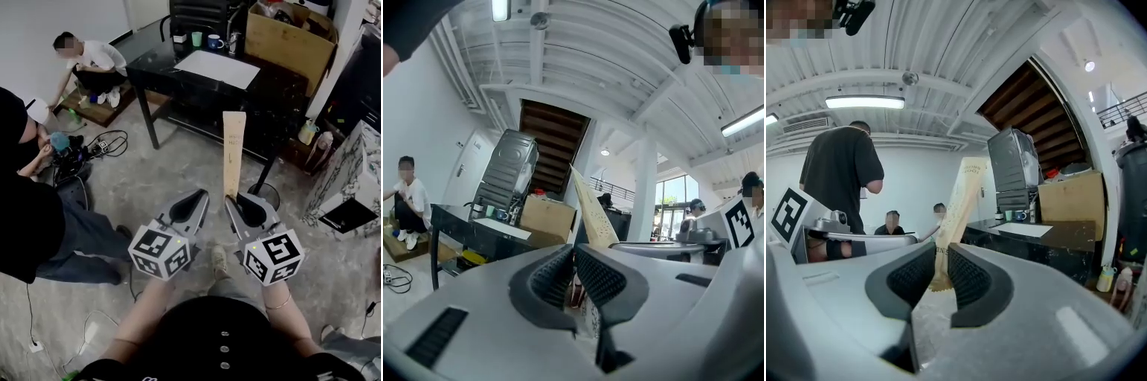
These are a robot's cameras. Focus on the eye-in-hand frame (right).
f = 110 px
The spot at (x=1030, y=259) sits 48.6 centimetres from the camera.
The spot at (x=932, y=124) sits 228.7 centimetres from the camera.
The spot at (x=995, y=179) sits 161.2 centimetres from the camera.
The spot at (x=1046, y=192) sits 80.4 centimetres from the camera.
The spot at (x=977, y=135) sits 249.0 centimetres from the camera.
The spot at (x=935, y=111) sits 190.4 centimetres from the camera.
